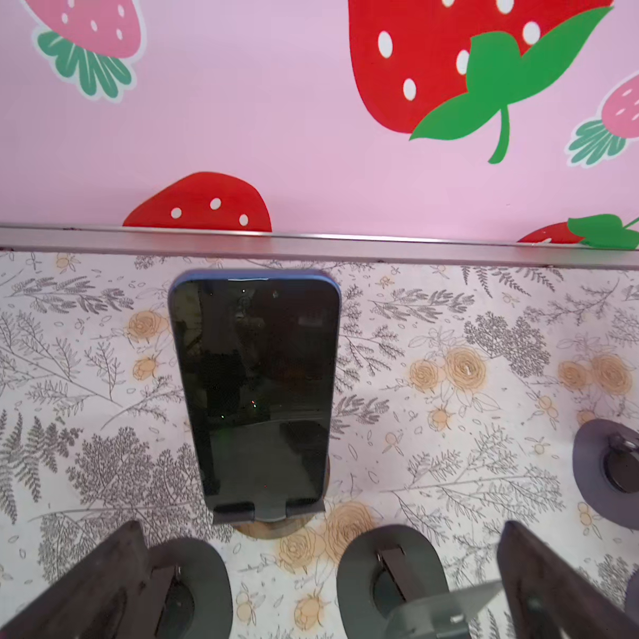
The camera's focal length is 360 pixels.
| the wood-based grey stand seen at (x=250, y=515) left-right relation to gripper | left |
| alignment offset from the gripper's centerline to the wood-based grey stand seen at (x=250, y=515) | left 1.7 inches, down 4.1 inches |
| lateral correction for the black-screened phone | left |
